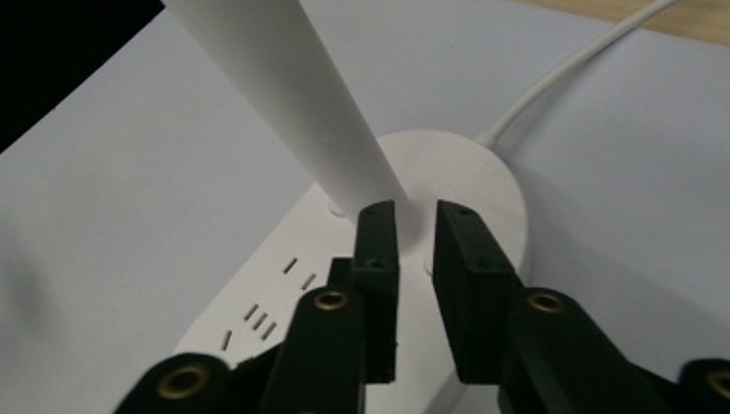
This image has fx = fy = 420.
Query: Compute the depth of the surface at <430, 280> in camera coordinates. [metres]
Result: Approximately 0.15 m.
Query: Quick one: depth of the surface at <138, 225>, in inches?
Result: 11 in.
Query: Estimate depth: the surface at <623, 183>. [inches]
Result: Somewhere near 7 in.
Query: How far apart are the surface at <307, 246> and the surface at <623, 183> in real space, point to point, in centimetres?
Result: That's roughly 13 cm.
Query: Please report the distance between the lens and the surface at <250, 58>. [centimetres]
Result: Estimated at 8 cm.
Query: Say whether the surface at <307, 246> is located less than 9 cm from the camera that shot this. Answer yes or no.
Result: No.
